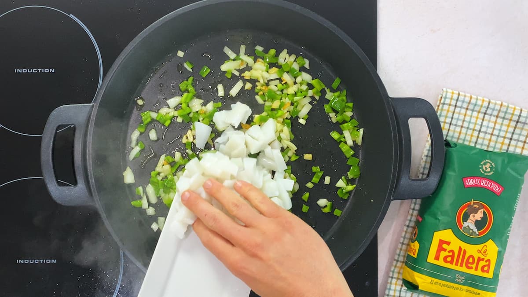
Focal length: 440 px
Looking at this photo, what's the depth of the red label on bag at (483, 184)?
Approximately 53.5 centimetres.
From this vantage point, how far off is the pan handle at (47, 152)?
Approximately 49.8 centimetres.
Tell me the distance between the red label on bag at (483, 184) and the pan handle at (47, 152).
Approximately 51.7 centimetres.
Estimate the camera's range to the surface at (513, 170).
Approximately 53.6 centimetres.
